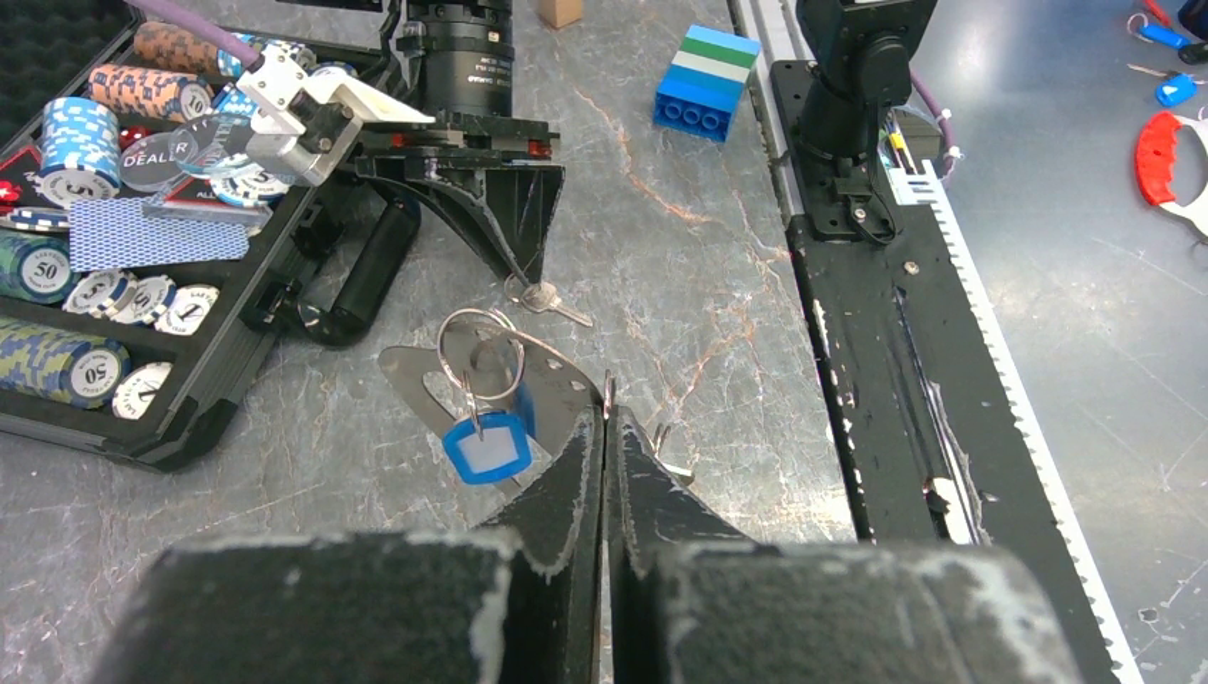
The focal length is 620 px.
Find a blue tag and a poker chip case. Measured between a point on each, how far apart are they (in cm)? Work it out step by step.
Blue tag: at (492, 456), depth ≈ 16.5 cm
Poker chip case: at (69, 34), depth ≈ 46.2 cm
Offset in the image plane ≈ 46.1 cm
Depth offset = 46.2 - 16.5 = 29.7 cm
Distance = √(offset in the image plane² + depth offset²) = √(46.1² + 29.7²) = 54.8 cm
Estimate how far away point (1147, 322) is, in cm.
43.3
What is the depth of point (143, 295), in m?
0.369
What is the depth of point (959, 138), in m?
0.521
